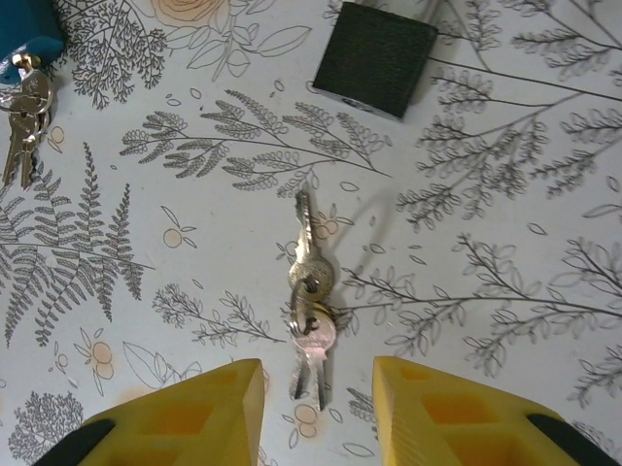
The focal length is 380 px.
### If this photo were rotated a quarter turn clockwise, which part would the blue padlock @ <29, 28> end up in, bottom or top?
top

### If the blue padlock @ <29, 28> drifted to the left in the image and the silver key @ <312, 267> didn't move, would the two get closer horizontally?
no

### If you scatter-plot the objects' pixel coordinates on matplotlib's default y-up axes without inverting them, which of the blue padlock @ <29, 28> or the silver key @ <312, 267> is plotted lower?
the blue padlock

